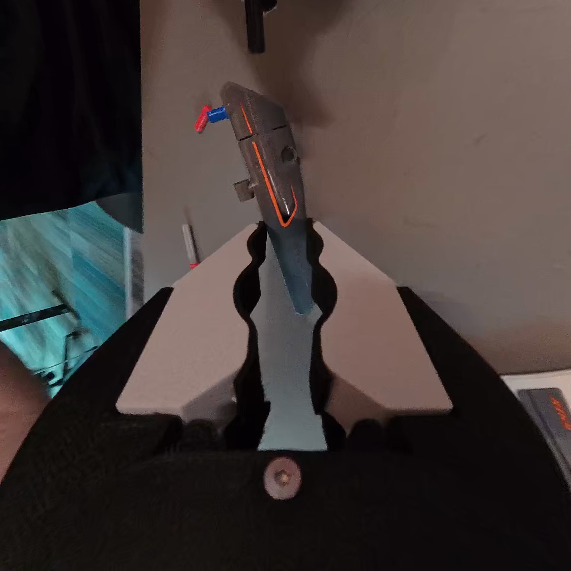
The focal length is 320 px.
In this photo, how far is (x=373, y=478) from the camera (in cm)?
5.3

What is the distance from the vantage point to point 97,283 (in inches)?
91.25

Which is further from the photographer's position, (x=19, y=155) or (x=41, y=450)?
(x=19, y=155)

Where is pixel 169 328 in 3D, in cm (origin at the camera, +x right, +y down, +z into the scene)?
(-2.9, 1.0, 8.2)

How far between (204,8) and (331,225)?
0.444ft

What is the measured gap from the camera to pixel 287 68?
0.138 meters

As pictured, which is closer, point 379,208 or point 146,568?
point 146,568

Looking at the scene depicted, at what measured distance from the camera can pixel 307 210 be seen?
153mm

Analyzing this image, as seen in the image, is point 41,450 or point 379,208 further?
point 379,208

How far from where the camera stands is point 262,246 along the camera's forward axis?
0.409 ft

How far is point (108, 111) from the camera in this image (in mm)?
297

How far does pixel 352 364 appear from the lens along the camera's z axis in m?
0.074

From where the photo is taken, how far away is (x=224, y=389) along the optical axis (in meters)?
0.070

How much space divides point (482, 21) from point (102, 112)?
32.0 cm

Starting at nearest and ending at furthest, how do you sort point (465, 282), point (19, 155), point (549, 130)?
point (549, 130) → point (465, 282) → point (19, 155)

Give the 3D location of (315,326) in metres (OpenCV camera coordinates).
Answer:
(0.015, 0.019, 0.167)

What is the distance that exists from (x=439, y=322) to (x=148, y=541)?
0.240 feet

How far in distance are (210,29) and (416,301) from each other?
17.3cm

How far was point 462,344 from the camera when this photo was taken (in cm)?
7.8

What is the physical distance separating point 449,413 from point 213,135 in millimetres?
175

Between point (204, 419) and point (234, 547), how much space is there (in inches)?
0.97

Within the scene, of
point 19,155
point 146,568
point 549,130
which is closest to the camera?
point 146,568

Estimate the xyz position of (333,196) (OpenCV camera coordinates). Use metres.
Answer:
(0.022, -0.041, 0.142)
